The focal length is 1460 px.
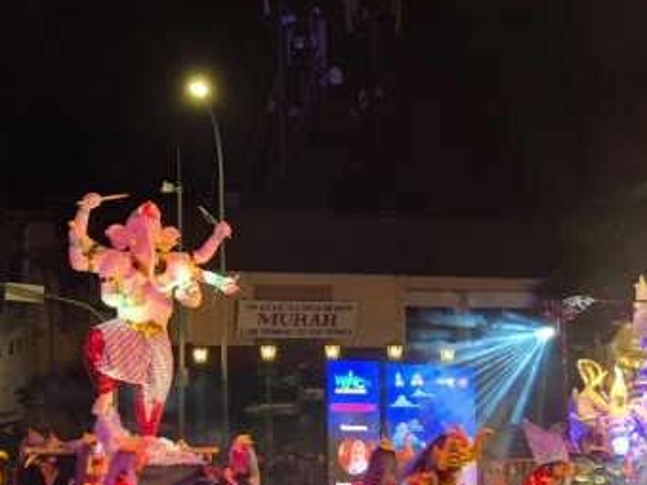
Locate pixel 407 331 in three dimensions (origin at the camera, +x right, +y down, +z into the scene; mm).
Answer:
(2955, 3132, 51790)

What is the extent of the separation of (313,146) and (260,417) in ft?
49.9

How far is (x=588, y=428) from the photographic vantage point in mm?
32080

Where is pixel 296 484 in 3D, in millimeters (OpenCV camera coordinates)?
(-581, 5301, 31975)

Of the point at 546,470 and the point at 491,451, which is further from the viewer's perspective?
the point at 491,451

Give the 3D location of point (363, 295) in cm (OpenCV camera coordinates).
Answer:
(140, 184, 5139)

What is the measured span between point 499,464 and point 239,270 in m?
19.3

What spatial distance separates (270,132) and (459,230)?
27.7ft

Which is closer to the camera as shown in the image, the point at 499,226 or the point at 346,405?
the point at 346,405

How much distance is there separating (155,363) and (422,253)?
98.2 feet

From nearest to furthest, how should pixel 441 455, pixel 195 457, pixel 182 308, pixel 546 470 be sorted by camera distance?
pixel 441 455, pixel 546 470, pixel 195 457, pixel 182 308

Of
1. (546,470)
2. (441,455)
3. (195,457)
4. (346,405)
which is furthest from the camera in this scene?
(346,405)

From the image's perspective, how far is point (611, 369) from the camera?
35.1 m

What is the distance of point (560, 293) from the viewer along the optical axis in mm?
52330

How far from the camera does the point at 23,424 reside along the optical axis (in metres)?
51.0

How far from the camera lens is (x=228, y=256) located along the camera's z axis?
49938 mm

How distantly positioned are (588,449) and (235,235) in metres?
22.6

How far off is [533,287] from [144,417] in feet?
105

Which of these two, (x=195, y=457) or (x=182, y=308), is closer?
(x=195, y=457)

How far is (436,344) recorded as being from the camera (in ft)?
167

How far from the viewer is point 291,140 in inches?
2198

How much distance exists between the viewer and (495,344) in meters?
51.7

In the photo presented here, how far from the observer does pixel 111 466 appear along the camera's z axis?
13043mm
